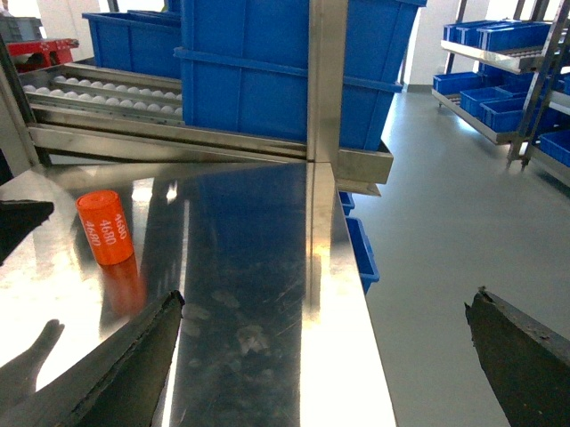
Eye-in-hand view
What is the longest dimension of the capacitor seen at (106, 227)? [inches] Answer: 3.7 inches
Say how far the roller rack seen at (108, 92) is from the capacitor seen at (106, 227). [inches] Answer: 30.8 inches
